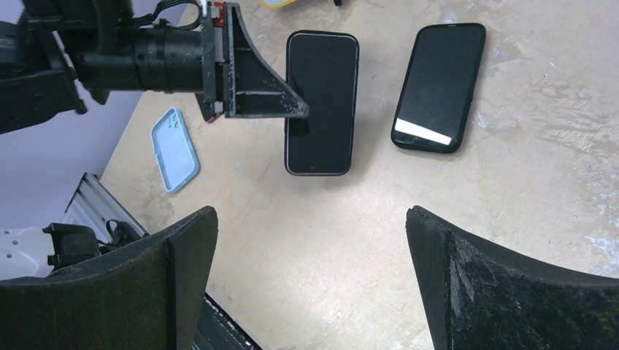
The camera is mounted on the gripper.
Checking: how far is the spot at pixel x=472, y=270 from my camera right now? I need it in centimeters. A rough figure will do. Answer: It's 9 cm away.
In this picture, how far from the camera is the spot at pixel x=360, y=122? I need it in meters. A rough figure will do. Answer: Looks like 0.40 m.
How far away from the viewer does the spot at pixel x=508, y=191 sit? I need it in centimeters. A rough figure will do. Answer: Approximately 30 cm.
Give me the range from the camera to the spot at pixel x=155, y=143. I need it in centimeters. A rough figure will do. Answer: The depth is 58 cm.
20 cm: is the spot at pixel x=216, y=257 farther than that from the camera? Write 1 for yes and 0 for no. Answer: 1
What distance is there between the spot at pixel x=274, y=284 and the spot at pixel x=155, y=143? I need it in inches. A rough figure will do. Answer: The distance is about 14 in.
